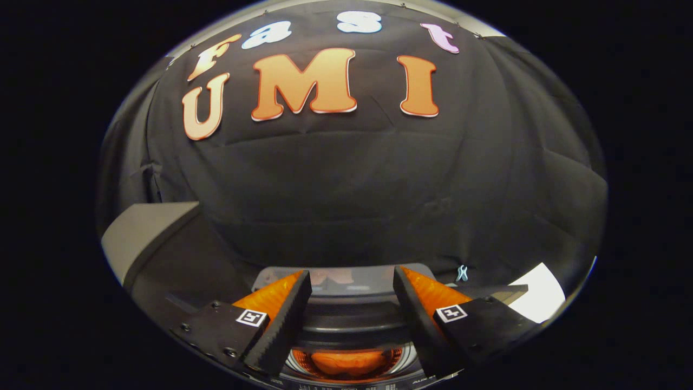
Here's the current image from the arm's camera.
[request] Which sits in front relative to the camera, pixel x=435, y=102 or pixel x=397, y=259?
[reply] pixel x=435, y=102
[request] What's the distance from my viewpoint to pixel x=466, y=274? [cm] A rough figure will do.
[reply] 92
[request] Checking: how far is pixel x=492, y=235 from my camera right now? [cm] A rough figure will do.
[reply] 85
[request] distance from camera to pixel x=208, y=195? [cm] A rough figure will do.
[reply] 63
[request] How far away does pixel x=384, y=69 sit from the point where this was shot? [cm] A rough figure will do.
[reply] 47
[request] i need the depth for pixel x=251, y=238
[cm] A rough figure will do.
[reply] 74
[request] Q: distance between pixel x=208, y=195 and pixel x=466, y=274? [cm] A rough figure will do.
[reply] 168
